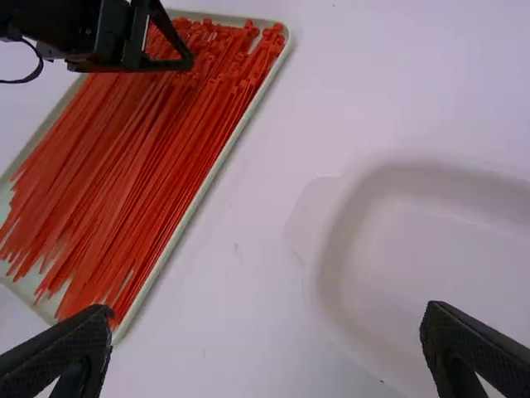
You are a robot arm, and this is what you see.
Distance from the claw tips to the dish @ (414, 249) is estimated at 0.173m.
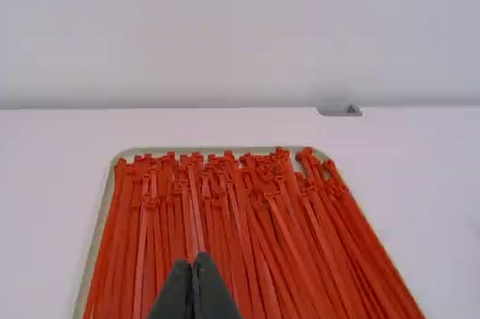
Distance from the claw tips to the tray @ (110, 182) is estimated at 0.320m.
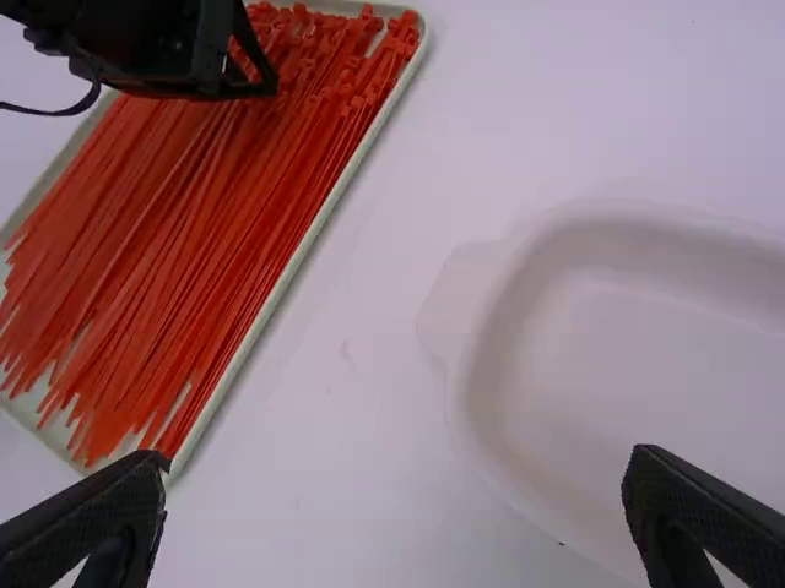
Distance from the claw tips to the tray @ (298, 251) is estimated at 0.214m.
